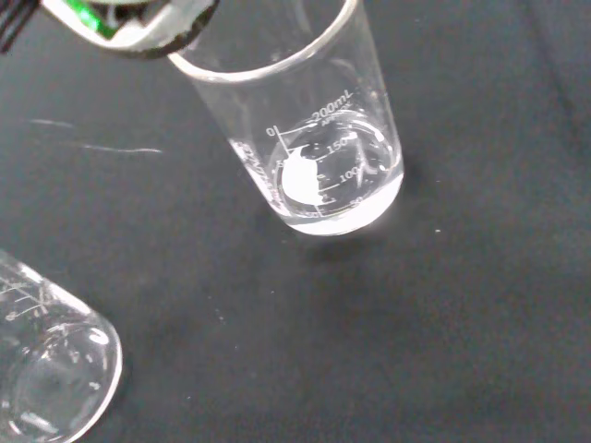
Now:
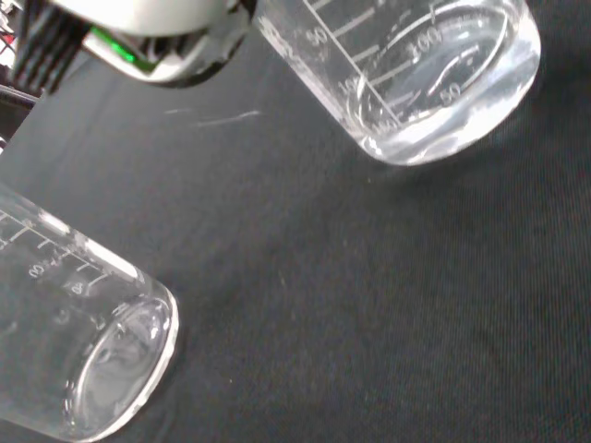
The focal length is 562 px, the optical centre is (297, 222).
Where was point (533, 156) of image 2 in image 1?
[402, 245]
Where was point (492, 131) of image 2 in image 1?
[375, 220]
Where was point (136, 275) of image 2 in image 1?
[89, 312]
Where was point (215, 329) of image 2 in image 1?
[161, 354]
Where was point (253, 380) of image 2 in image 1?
[209, 396]
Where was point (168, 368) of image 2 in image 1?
[119, 387]
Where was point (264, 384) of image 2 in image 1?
[220, 399]
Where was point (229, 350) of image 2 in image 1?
[180, 372]
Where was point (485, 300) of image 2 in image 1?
[380, 342]
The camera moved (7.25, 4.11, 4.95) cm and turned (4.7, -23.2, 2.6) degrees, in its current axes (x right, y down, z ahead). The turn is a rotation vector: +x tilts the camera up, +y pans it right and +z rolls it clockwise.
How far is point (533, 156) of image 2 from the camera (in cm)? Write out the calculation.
Match in image 1: (402, 245)
Lens distortion: small
Corrected for the turn = (402, 245) rotated by (-4.7, 23.2, -2.6) degrees = (677, 289)
Disparity in x = 677 − 533 = 144 px
Pixels from centre = 677 − 297 = 380 px
Depth = (focal length × move right − pixels from centre × move ahead) / disparity = (562 × 7.25 − 380 × 4.95) / 144 = (4074.5 − 1881) / 144 = 2193.5 / 144 = 15.2 cm
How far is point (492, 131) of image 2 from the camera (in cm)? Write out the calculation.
Match in image 1: (375, 220)
Lens distortion: small
Corrected for the turn = (375, 220) rotated by (-4.7, 23.2, -2.6) degrees = (638, 260)
Disparity in x = 638 − 492 = 146 px
Pixels from centre = 638 − 297 = 341 px
Depth = (focal length × move right − pixels from centre × move ahead) / disparity = (562 × 7.25 − 341 × 4.95) / 146 = (4074.5 − 1687.95) / 146 = 2386.55 / 146 = 16.3 cm
